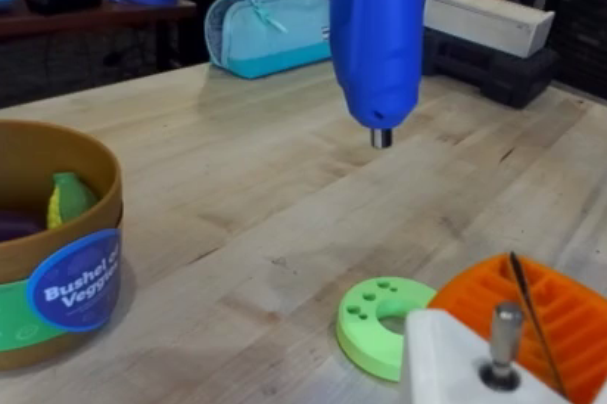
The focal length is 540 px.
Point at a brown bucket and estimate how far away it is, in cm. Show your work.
Pixel: (13, 152)
Endpoints: (18, 121), (18, 366)
Apparent size = 366 - 121 = 245 px
True size: about 15.1 cm
Depth = focal length * true size / apparent size = 540 * 15.1 / 245 = 33.3 cm
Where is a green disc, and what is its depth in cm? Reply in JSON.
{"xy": [383, 298], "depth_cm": 37.4}
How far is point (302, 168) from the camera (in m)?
0.526
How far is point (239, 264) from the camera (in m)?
0.404
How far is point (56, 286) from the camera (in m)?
0.282
